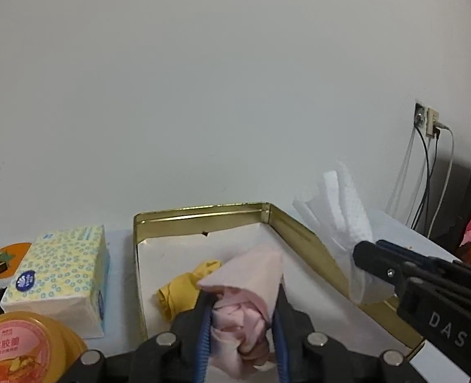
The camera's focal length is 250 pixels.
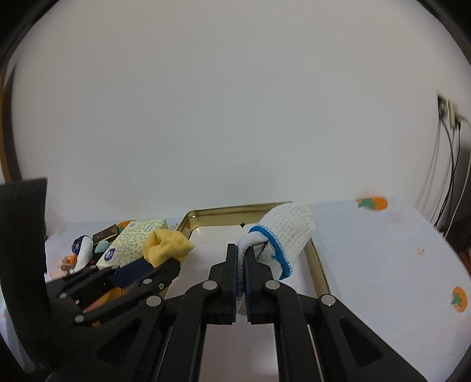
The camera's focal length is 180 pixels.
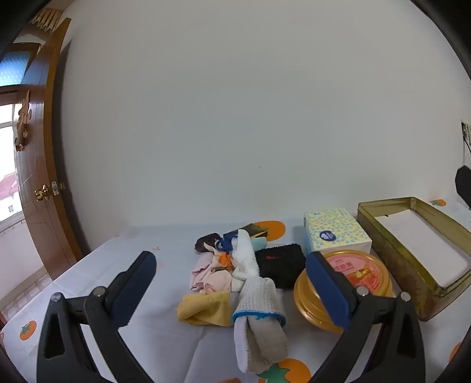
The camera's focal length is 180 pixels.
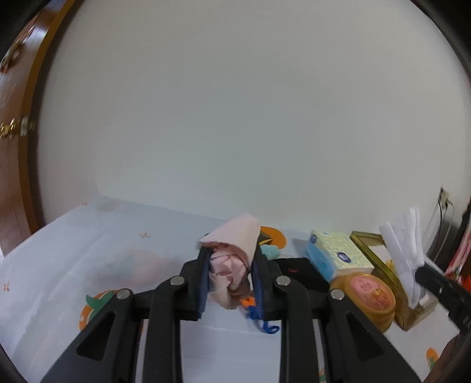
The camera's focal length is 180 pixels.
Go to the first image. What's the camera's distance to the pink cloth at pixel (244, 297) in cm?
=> ~8.8 centimeters
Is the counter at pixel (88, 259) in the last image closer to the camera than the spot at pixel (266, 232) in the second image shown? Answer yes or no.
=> no
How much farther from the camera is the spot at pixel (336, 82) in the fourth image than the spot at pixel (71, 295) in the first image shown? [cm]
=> 14.5 centimeters
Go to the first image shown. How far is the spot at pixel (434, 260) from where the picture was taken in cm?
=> ~12.2 centimeters
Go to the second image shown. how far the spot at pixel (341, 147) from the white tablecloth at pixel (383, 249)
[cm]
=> ~19.8 centimeters
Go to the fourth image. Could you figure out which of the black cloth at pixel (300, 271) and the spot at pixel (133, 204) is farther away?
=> the spot at pixel (133, 204)
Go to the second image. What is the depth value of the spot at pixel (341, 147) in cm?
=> ~28.4 centimeters
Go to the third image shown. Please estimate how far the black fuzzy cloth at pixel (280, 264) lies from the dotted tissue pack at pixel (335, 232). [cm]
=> ~9.4 centimeters
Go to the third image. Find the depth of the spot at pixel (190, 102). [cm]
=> ~38.0 centimeters
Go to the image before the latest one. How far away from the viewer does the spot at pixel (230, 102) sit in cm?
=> ~36.2 centimeters
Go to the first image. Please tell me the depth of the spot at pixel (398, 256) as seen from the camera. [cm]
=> ~12.2 centimeters
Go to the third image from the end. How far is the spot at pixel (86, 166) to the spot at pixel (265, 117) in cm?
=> ~45.1 centimeters
